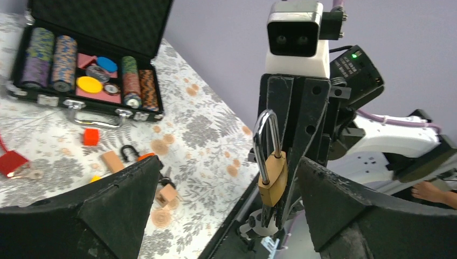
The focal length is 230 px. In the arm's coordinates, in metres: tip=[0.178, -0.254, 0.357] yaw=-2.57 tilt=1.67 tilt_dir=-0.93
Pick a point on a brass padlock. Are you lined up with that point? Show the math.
Brass padlock: at (273, 167)
Going straight down, the gripper lands: below the image
Offset right in the image ≈ 0.031 m
Offset up in the image ≈ 0.002 m
Image right, in the arm's axes = (cos(yaw), sin(yaw)) = (cos(-2.57), sin(-2.57)) = (-0.841, -0.541)
Image up, in the arm's axes = (-sin(yaw), cos(yaw)) = (0.541, -0.841)
Move = offset right × image right + offset up × image up = 0.031 × (-0.841, -0.541) + 0.002 × (0.541, -0.841) = (-0.025, -0.018) m
Goal = tip + move = (0.178, -0.254) + (-0.025, -0.018) = (0.153, -0.272) m
Distance to move = √((-0.025)² + (-0.018)²) = 0.031 m
Lined up (within 0.02 m)? 0.031 ≥ 0.02, so no
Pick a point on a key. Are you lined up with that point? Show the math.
Key: at (35, 175)
Going straight down, the gripper lands: below the image
Offset right in the image ≈ -0.152 m
Offset up in the image ≈ 0.132 m
Image right, in the arm's axes = (cos(yaw), sin(yaw)) = (cos(-2.57), sin(-2.57)) = (-0.841, -0.541)
Image up, in the arm's axes = (-sin(yaw), cos(yaw)) = (0.541, -0.841)
Move = offset right × image right + offset up × image up = -0.152 × (-0.841, -0.541) + 0.132 × (0.541, -0.841) = (0.199, -0.029) m
Goal = tip + move = (0.178, -0.254) + (0.199, -0.029) = (0.377, -0.283) m
Distance to move = √(0.199² + (-0.029)²) = 0.201 m
Lined up (within 0.02 m)? 0.201 ≥ 0.02, so no
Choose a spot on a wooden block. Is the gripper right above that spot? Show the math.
Wooden block: at (110, 158)
Going straight down, the gripper lands: below the image
Offset right in the image ≈ -0.059 m
Offset up in the image ≈ 0.203 m
Image right, in the arm's axes = (cos(yaw), sin(yaw)) = (cos(-2.57), sin(-2.57)) = (-0.841, -0.541)
Image up, in the arm's axes = (-sin(yaw), cos(yaw)) = (0.541, -0.841)
Move = offset right × image right + offset up × image up = -0.059 × (-0.841, -0.541) + 0.203 × (0.541, -0.841) = (0.159, -0.139) m
Goal = tip + move = (0.178, -0.254) + (0.159, -0.139) = (0.337, -0.393) m
Distance to move = √(0.159² + (-0.139)²) = 0.211 m
Lined up (within 0.02 m)? 0.211 ≥ 0.02, so no
